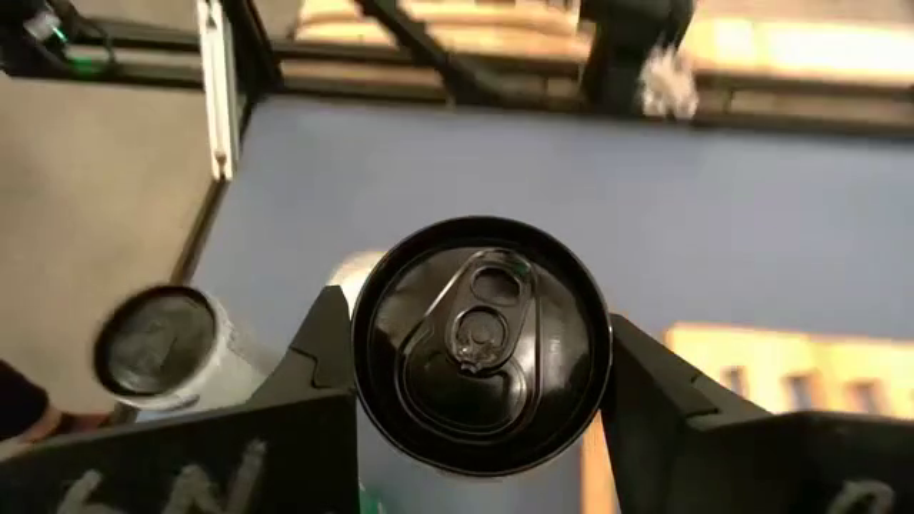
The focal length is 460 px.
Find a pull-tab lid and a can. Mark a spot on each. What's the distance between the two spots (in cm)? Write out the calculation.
Pull-tab lid: at (480, 321), depth ~ 10.0 cm
Can: at (176, 361), depth ~ 19.8 cm
Offset across the image ~ 13.2 cm
Depth offset = 19.8 - 10.0 = 9.8 cm
Total distance = sqrt(offset across the image**2 + depth offset**2) = sqrt(13.2**2 + 9.8**2) = 16.4 cm
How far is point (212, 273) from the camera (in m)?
0.38
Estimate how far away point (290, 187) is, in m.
0.43
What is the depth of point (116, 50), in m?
0.50
